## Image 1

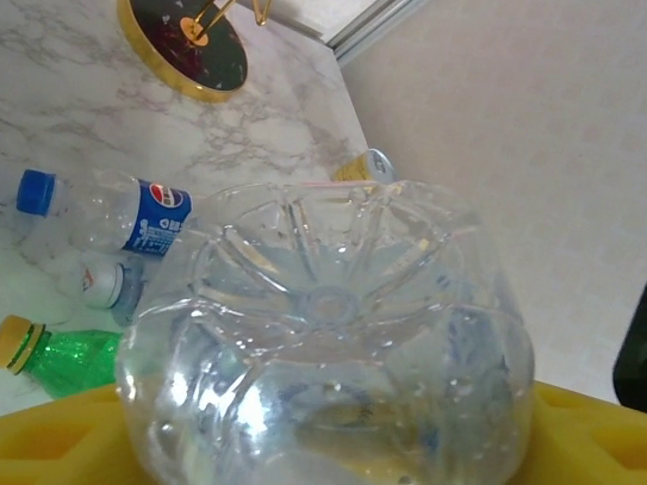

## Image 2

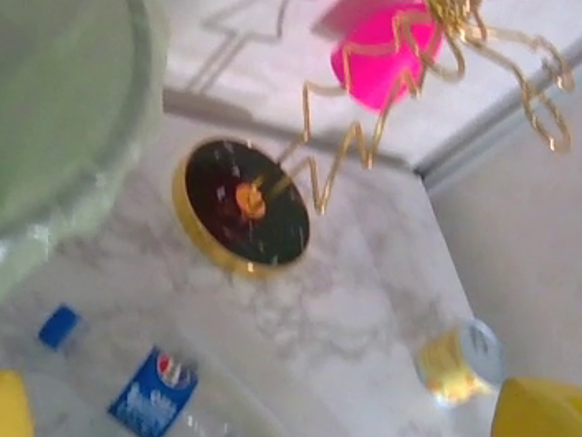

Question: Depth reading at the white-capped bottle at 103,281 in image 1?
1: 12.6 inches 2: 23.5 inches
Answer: 1

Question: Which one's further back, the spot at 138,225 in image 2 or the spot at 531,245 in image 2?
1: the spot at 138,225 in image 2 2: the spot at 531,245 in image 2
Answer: 2

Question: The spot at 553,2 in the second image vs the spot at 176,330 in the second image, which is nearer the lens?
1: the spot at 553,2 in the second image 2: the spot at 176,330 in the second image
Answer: 2

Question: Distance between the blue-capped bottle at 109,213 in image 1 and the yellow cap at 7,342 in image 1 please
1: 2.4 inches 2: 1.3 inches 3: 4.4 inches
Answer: 3

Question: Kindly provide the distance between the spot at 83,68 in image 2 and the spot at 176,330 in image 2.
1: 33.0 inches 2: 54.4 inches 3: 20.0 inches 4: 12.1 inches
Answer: 4

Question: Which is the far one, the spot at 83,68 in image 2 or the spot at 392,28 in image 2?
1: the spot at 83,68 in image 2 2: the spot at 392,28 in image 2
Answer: 2

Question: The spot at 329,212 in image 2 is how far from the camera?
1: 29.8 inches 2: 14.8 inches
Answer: 1

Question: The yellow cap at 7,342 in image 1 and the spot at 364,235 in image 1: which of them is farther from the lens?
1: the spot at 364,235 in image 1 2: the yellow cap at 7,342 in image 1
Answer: 2

